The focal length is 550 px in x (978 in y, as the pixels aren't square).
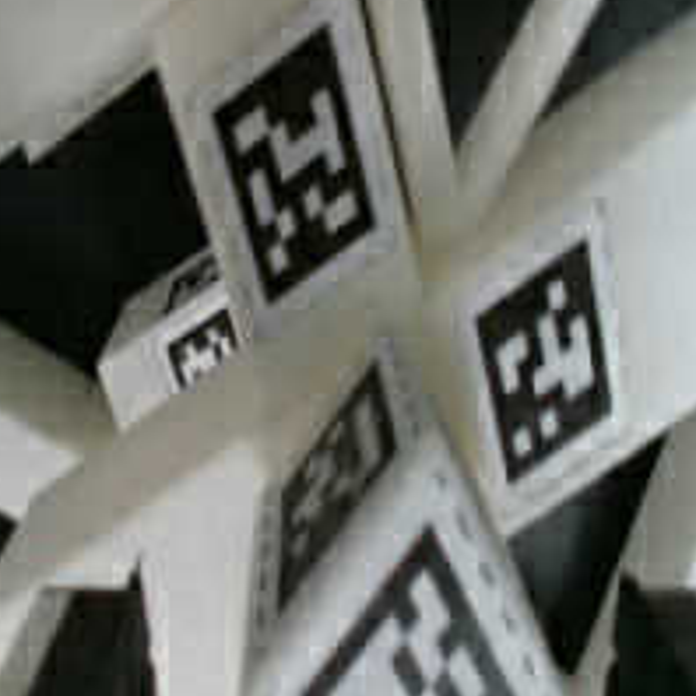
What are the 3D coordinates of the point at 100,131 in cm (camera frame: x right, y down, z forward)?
(-8.2, -4.0, 18.2)

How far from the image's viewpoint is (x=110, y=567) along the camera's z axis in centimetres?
9.9

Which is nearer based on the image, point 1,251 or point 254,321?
point 254,321

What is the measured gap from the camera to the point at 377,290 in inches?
3.63

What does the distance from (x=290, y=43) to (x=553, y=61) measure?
0.045 m

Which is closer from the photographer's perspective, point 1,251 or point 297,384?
point 297,384

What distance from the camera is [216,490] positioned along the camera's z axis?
0.318 ft

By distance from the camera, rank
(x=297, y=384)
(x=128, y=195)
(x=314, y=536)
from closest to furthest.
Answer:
(x=314, y=536)
(x=297, y=384)
(x=128, y=195)

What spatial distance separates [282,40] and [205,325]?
3.72 inches

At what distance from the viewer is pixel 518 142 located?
0.316 ft

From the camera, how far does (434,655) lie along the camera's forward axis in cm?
6.6

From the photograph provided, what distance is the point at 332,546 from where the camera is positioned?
6.7cm

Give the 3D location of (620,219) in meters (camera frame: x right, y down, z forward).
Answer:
(0.045, -0.012, 0.092)

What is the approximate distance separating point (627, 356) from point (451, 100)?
10.1 centimetres

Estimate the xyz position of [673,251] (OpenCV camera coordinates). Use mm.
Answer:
(55, -9, 94)

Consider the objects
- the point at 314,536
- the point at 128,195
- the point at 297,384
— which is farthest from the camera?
the point at 128,195

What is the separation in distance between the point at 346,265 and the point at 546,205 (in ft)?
0.111

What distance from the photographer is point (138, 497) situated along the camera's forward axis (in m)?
0.101

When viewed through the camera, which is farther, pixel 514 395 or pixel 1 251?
pixel 1 251

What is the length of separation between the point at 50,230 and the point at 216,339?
6.7cm

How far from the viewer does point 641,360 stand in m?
0.097

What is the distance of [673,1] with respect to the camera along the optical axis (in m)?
0.181
